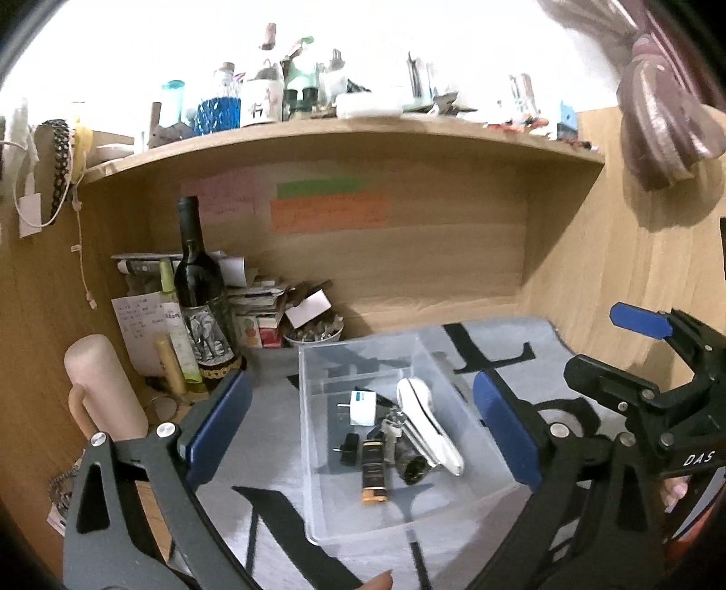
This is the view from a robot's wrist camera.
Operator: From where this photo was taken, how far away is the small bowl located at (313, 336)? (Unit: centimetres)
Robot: approx. 43.8 centimetres
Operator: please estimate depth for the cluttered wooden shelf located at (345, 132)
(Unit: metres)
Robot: approx. 0.244 metres
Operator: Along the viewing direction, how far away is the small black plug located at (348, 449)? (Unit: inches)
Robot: approx. 10.6 inches
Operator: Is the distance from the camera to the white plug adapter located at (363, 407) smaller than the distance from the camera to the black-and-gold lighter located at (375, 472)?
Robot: no
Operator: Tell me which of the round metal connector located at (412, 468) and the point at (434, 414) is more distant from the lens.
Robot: the point at (434, 414)
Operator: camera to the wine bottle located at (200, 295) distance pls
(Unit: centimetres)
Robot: approx. 30.2 centimetres
